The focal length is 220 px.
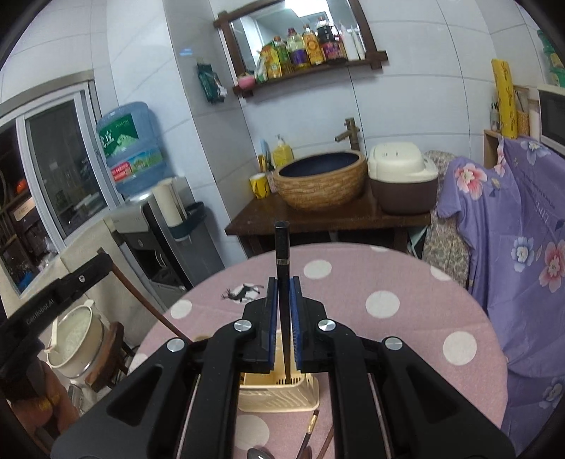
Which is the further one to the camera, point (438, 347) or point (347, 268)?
point (347, 268)

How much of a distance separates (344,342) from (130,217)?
3.010 ft

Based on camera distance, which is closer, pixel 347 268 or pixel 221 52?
pixel 347 268

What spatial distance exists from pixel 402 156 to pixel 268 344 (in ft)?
2.131

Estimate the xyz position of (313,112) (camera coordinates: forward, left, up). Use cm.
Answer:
(95.5, -14.9, 57.2)

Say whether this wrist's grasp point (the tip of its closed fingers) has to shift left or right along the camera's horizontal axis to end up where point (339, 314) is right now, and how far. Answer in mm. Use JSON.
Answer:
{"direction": "right", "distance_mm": 111}

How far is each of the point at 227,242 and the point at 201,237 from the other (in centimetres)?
13.0

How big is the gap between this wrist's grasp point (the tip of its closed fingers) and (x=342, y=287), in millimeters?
368

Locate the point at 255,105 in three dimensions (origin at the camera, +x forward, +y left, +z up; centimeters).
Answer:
(101.9, 14.5, 65.2)

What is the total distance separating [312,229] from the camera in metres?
0.755

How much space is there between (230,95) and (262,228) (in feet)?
2.381

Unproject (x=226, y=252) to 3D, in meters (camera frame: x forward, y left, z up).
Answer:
(1.085, 0.290, -0.124)

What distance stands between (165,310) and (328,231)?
3.371 feet

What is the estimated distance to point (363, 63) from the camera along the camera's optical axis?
69.0 cm

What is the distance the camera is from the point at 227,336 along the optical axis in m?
0.069

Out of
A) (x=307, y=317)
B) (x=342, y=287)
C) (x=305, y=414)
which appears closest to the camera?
(x=307, y=317)

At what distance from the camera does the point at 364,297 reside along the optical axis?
0.415 meters

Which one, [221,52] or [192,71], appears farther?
[221,52]

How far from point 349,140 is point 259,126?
0.487 metres

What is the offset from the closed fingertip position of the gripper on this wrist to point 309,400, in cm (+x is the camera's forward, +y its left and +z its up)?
(8.9, -3.4, -19.0)

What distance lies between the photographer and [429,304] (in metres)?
0.339

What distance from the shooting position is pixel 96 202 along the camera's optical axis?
786 millimetres

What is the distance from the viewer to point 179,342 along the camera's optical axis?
0.064 m

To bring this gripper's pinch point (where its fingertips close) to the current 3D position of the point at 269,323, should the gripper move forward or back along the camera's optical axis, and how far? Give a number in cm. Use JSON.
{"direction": "back", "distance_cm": 4.7}

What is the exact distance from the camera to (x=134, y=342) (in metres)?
0.831

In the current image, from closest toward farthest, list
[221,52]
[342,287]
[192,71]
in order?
[342,287] < [192,71] < [221,52]

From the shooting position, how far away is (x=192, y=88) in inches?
27.83
